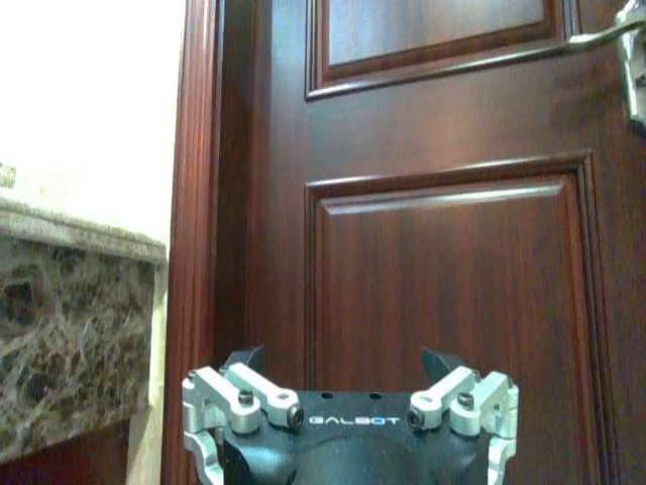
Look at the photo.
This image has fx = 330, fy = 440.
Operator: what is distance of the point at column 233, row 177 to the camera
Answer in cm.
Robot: approximately 57.9cm
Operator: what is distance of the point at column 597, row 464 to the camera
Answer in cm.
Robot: approximately 44.3cm
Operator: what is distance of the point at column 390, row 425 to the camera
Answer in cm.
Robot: approximately 12.2cm
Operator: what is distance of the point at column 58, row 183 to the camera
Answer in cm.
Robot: approximately 61.9cm
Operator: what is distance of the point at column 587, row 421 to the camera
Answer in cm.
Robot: approximately 45.1cm
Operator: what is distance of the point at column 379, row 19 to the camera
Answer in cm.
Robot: approximately 60.2cm
